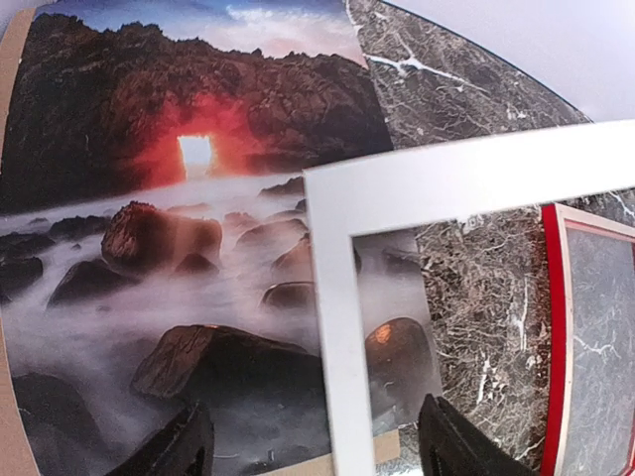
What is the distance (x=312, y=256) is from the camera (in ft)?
0.72

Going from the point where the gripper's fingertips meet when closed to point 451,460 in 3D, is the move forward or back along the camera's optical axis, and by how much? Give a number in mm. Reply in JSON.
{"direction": "back", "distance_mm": 24}

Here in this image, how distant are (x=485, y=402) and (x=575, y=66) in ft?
1.57

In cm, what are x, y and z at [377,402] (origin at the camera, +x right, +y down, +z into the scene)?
(4.6, 11.0, 21.0)

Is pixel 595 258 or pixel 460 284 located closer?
pixel 460 284

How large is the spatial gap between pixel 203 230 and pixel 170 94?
104 mm

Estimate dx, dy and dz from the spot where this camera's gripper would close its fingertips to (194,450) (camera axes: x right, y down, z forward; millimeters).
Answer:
(-34, 5, -13)

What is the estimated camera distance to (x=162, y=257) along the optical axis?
19.3 centimetres

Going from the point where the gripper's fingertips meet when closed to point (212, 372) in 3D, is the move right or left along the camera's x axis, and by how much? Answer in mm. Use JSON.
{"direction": "left", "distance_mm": 60}

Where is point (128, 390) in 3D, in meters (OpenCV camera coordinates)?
(-0.108, 0.090, 0.170)

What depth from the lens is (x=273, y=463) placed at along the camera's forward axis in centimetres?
18.4

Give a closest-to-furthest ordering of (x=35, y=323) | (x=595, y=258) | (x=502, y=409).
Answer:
(x=35, y=323) → (x=502, y=409) → (x=595, y=258)

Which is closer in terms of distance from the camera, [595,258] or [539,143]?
[539,143]

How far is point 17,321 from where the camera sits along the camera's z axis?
0.508 ft

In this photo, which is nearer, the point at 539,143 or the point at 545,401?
the point at 539,143

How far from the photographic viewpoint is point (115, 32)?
0.21 m

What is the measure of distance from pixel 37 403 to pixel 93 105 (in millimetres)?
204

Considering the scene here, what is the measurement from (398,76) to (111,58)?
250 millimetres

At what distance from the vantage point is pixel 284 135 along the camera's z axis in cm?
23.4

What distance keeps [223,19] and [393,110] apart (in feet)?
0.55

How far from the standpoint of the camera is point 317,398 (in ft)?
0.66

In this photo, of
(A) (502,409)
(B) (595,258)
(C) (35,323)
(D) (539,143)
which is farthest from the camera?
(B) (595,258)

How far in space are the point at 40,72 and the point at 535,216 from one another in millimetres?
480

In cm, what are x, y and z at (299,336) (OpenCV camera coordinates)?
(-0.6, 6.1, 20.8)

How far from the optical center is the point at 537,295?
28.7cm

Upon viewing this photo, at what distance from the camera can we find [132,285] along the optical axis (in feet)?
0.61

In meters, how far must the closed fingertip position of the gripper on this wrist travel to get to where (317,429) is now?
0.13
